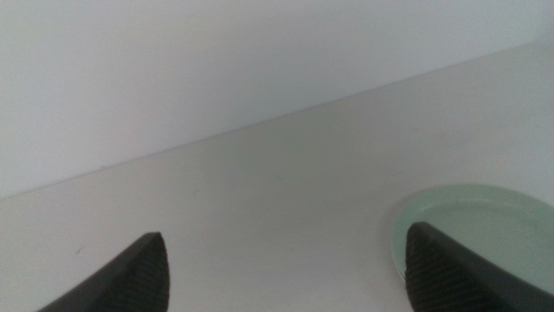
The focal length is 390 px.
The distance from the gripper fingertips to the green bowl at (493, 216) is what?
0.408 meters
